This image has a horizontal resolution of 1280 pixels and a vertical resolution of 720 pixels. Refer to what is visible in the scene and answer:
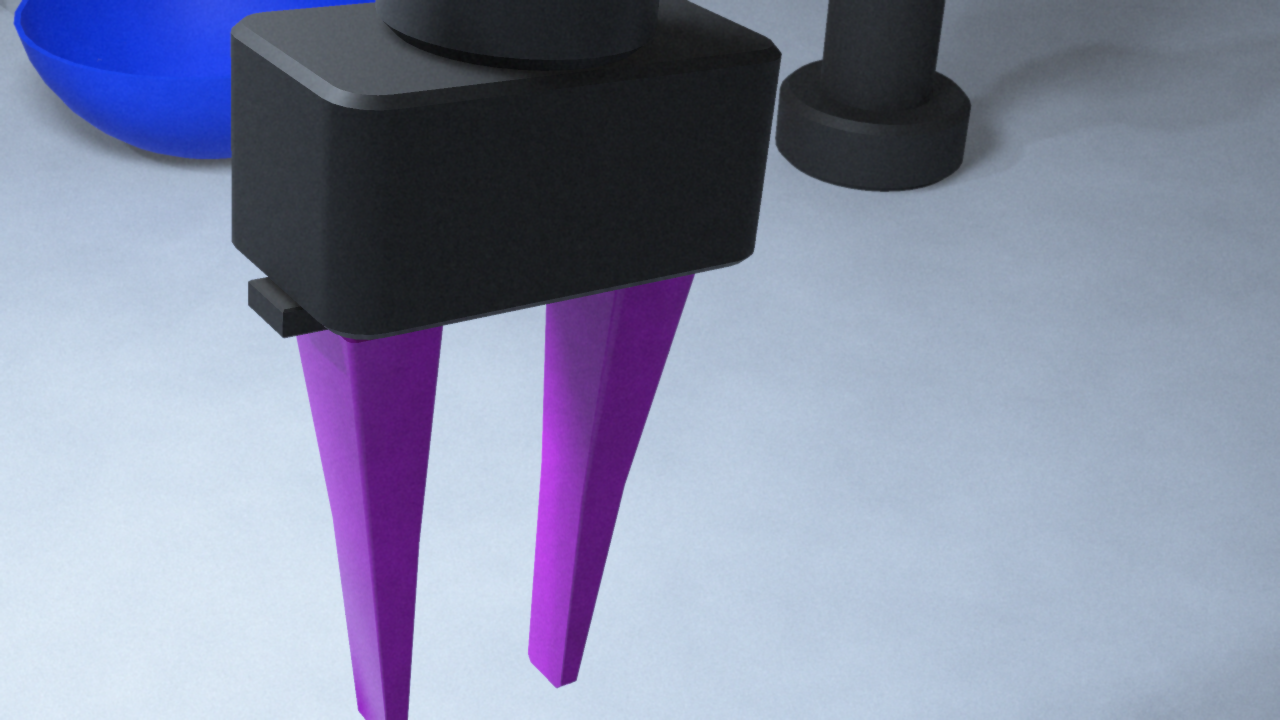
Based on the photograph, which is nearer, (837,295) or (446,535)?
(446,535)

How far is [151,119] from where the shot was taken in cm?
79.1

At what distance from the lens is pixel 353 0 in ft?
2.950

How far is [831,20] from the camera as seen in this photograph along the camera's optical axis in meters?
0.842

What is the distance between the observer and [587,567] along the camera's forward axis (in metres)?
0.400

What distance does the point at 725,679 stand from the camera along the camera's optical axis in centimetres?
54.6

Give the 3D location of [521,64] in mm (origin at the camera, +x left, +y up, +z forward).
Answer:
(21, 53, 313)

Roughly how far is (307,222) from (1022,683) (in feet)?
1.063

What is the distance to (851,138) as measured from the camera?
833 millimetres

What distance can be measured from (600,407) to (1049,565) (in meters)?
0.278

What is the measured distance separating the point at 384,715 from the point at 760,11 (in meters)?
0.740

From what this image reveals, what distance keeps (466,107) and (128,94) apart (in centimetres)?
52.0

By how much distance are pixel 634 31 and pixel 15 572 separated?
0.350 metres

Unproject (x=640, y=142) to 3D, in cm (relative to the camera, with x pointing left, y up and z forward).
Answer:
(0.0, 4.1, 33.1)

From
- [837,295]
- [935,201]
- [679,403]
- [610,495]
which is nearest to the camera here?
[610,495]

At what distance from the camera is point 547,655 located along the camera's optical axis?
0.416 metres

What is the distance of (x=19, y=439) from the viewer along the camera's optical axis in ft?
2.098

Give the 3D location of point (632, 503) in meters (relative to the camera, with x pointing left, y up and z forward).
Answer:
(0.003, -0.051, 0.623)

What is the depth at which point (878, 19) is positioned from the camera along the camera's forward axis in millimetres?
821

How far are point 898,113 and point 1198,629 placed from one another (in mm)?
341

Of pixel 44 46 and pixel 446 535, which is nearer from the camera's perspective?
pixel 446 535

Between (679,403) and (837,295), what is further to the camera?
(837,295)

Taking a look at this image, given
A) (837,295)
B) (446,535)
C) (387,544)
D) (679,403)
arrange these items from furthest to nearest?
1. (837,295)
2. (679,403)
3. (446,535)
4. (387,544)
